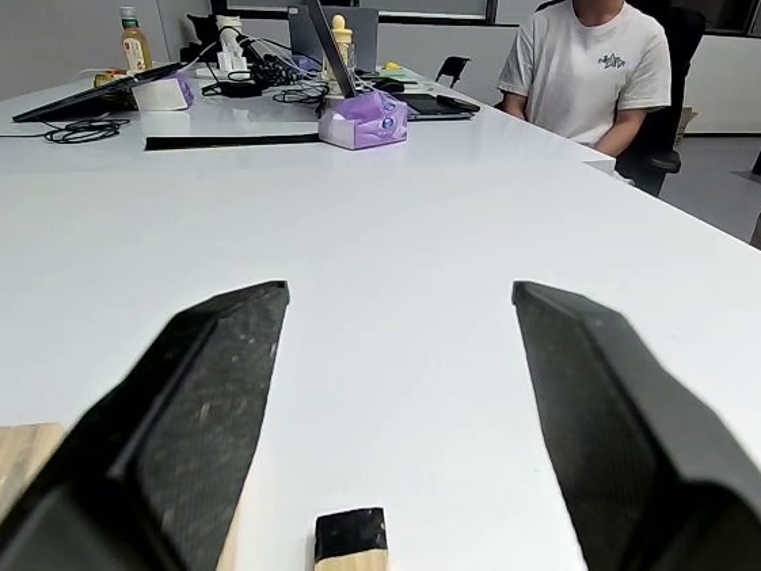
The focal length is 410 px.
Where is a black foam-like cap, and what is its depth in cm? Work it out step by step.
Pixel: (358, 530)
Endpoints: (316, 540), (384, 527)
Size in pixels = √((384 − 316)² + (540 − 527)²) = 69 px
True size ≈ 2.4 cm
Distance = focal length × true size ÷ size in pixels = 410 × 2.4 ÷ 69 = 14.3 cm
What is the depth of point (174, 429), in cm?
5.7
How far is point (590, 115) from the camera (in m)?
1.031
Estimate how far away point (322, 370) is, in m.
0.222
